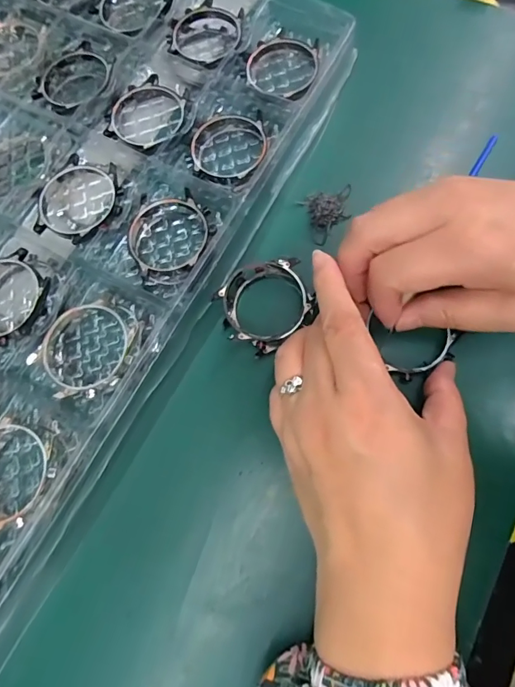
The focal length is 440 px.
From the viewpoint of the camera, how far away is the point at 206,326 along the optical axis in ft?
0.822

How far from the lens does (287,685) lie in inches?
7.52

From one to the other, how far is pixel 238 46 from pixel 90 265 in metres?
0.178

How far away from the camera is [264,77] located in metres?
0.278

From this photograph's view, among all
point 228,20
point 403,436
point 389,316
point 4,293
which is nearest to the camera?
point 403,436

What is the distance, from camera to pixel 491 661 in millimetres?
209

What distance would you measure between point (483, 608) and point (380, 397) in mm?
123

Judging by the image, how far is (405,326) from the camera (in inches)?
8.80

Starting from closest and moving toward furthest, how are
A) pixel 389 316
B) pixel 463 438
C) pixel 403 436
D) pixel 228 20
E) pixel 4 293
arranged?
pixel 403 436 < pixel 463 438 < pixel 389 316 < pixel 4 293 < pixel 228 20

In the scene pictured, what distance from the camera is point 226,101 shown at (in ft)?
0.882

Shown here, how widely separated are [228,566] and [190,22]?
337 mm

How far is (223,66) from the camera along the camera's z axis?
27.8 centimetres

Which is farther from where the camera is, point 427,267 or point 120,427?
point 120,427

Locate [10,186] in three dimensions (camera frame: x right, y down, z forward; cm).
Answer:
(-15.2, -9.7, 26.6)

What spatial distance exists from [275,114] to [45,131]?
0.489ft

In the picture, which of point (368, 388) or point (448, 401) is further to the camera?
point (448, 401)

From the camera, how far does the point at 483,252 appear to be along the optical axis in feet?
0.588

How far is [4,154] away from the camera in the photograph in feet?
0.899

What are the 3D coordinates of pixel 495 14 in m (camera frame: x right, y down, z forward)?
(0.174, -0.240, 0.297)

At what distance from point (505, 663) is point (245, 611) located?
4.68 inches

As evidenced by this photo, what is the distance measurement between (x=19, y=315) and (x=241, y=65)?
21.0cm

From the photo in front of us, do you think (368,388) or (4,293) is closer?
(368,388)

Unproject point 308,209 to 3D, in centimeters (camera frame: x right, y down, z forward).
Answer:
(3.2, -8.4, 26.5)
